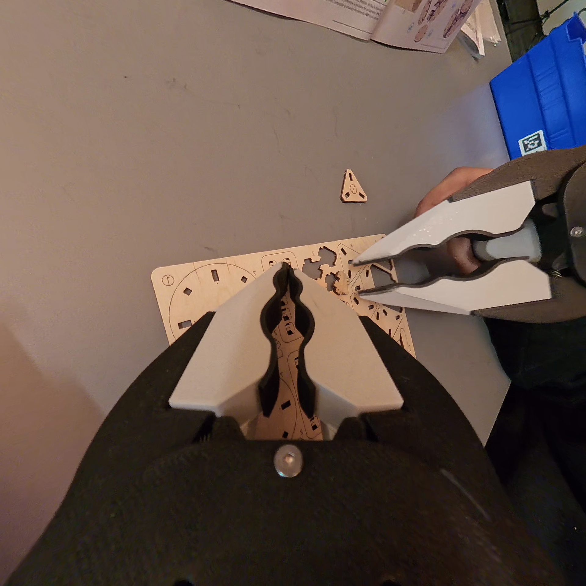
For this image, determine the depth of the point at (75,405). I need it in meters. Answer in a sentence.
The camera is separated from the point at (75,405) by 0.096 meters.
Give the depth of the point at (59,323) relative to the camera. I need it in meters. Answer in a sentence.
The camera sees the point at (59,323) at a depth of 0.097 meters.
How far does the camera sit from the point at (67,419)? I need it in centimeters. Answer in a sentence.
The camera sees the point at (67,419) at a depth of 9.5 centimeters.
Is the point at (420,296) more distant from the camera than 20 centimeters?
No.
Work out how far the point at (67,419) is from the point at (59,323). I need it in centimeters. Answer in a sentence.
As the crow flies, the point at (67,419) to the point at (59,323) is 3.7 centimeters.
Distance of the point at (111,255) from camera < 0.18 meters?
Yes.
